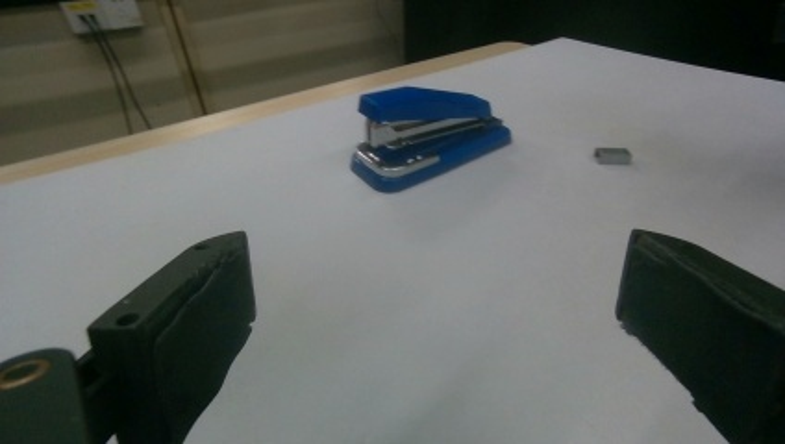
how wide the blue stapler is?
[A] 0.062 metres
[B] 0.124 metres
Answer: [A] 0.062 metres
